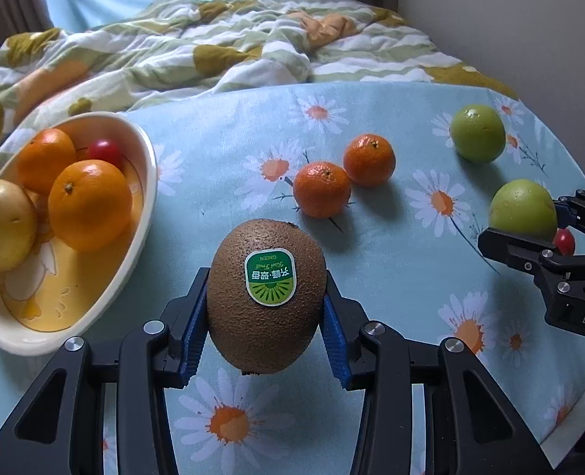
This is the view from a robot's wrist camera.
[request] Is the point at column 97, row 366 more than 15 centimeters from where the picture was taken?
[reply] no
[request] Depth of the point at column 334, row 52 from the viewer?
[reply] ~0.628 meters
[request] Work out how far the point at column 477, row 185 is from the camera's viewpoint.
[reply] ~0.205 meters
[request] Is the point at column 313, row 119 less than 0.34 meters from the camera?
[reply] yes
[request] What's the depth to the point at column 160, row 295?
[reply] ~0.152 meters
